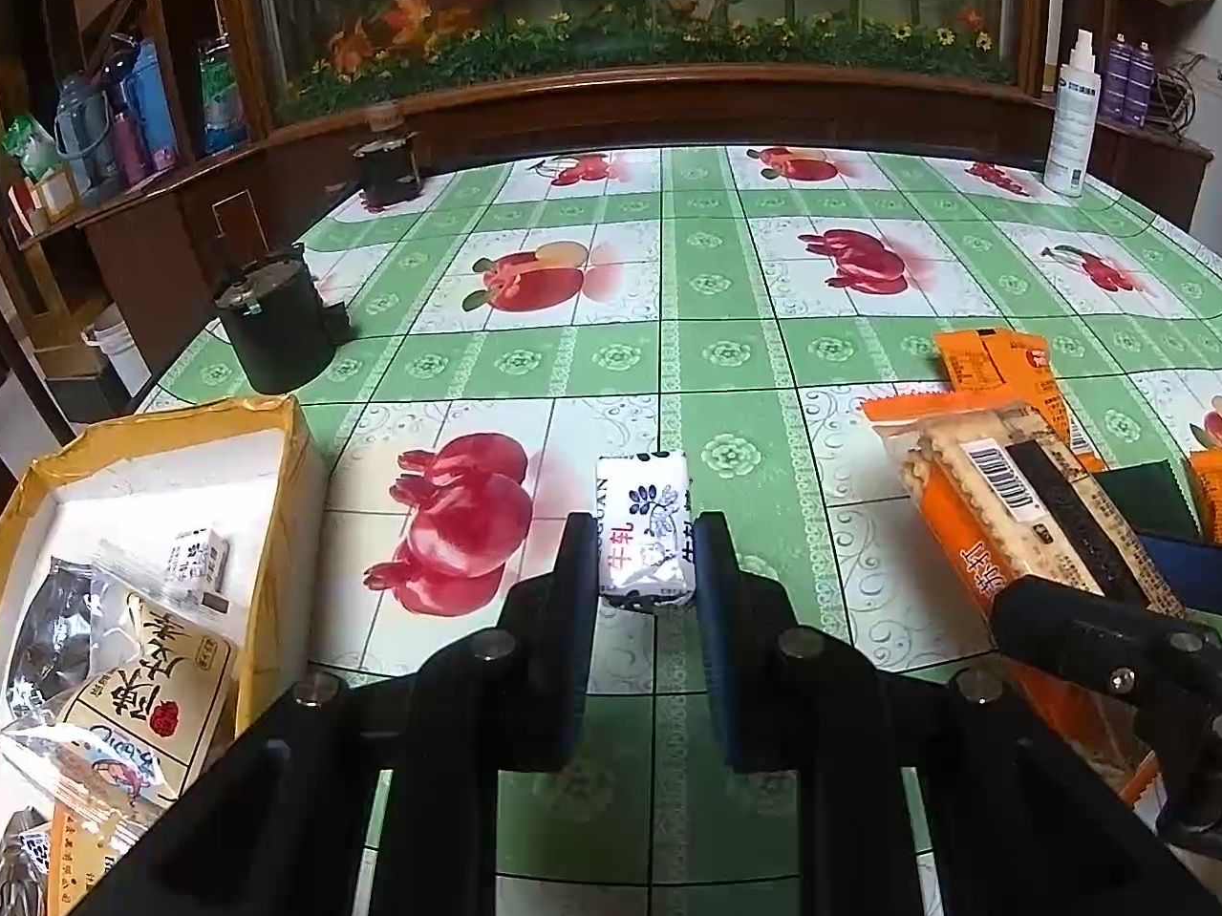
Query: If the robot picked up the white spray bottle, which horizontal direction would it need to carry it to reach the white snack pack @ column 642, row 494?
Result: Left
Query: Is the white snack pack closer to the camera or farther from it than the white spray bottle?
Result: Closer
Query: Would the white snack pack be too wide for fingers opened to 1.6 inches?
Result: No
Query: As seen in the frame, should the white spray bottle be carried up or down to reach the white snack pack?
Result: Down
